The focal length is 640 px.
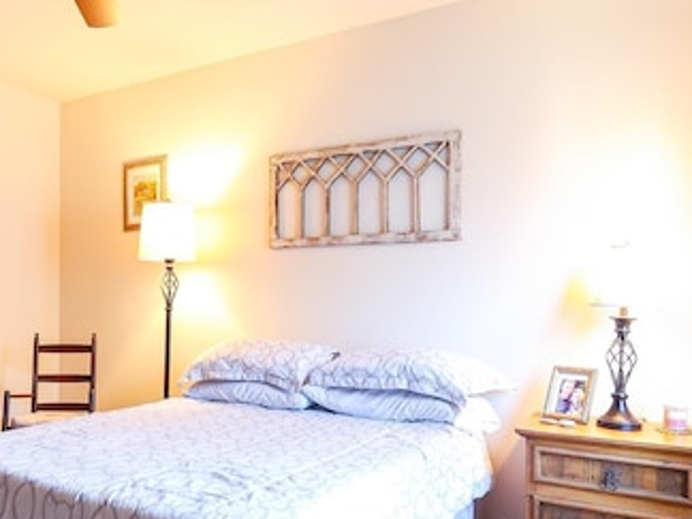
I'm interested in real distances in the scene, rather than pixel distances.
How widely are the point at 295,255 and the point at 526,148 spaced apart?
4.13ft

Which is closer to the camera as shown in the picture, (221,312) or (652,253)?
(652,253)

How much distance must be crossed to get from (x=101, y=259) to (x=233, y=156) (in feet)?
4.05

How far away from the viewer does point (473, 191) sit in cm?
326

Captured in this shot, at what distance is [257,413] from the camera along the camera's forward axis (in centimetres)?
282

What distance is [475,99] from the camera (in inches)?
130

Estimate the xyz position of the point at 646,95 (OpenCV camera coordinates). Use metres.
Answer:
(1.20, -0.66, 3.04)

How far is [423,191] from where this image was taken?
335 centimetres

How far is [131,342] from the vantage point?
13.3 ft

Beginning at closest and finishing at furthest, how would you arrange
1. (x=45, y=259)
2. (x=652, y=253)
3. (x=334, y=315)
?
(x=652, y=253) < (x=334, y=315) < (x=45, y=259)

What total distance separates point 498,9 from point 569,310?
1.43 meters

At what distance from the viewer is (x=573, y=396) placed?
288 cm

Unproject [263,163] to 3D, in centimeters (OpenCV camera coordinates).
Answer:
(-50, -55, 375)

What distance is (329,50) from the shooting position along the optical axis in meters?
3.63

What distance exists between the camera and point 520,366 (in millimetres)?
3124

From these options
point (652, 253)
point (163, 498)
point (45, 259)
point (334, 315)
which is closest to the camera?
point (163, 498)

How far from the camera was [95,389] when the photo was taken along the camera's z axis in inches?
151

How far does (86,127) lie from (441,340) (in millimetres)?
2863

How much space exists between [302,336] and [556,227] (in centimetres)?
136

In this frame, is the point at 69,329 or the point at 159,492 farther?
the point at 69,329

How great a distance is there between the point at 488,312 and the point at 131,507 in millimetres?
2102

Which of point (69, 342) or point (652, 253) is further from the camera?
point (69, 342)

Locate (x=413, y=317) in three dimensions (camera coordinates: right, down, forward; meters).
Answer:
(0.31, 0.30, 3.33)
